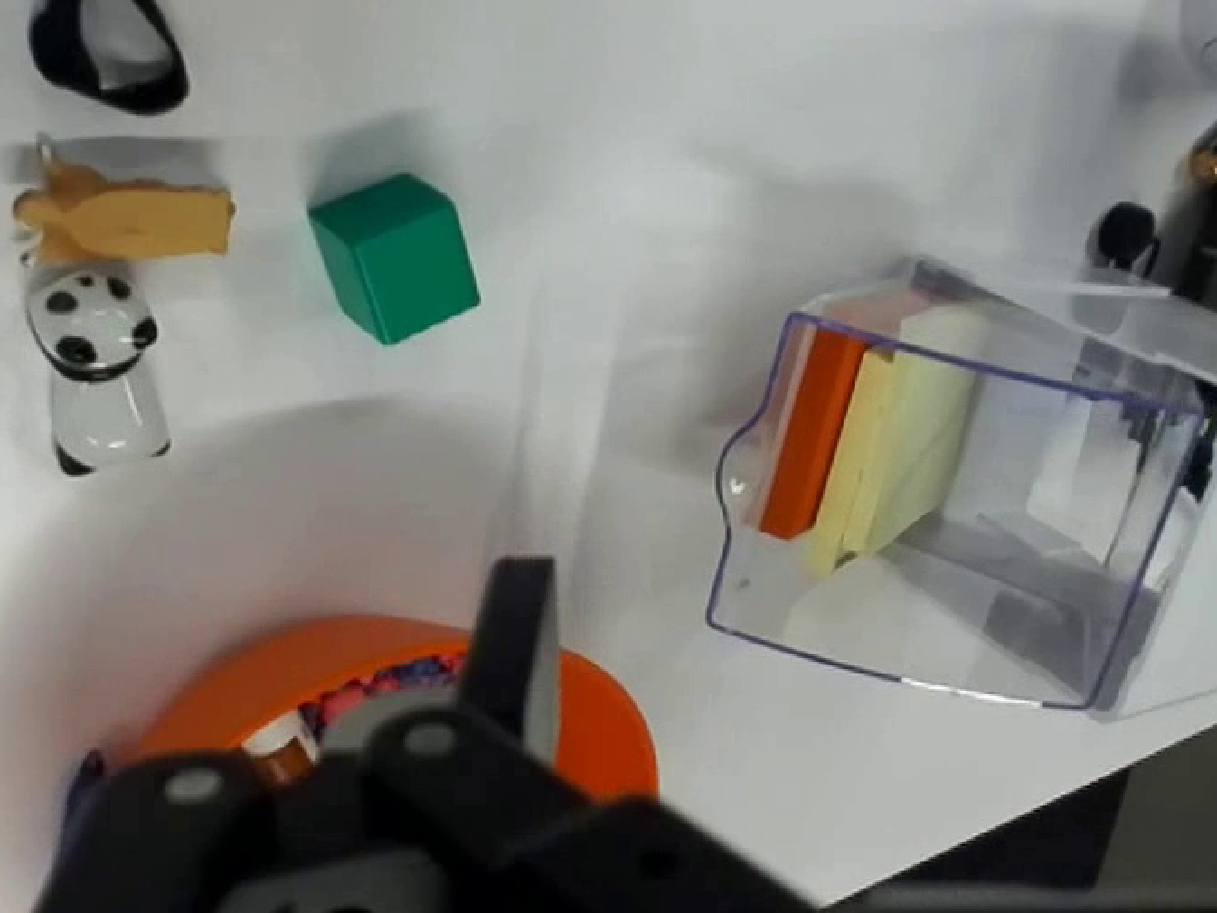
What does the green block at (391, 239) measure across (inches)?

Around 1.4 in across.

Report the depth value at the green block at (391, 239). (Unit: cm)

Somewhere near 33.1 cm.

